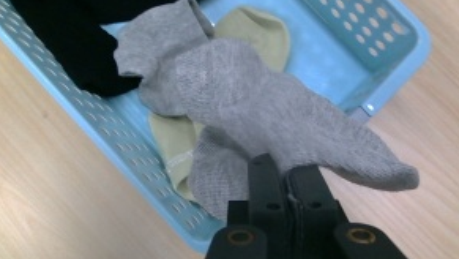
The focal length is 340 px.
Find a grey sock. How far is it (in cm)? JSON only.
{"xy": [171, 29], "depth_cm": 27.4}
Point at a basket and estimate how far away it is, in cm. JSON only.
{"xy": [358, 37], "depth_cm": 28.0}
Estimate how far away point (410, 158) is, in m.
0.303
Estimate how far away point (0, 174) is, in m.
0.325
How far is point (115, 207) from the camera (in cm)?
31.9
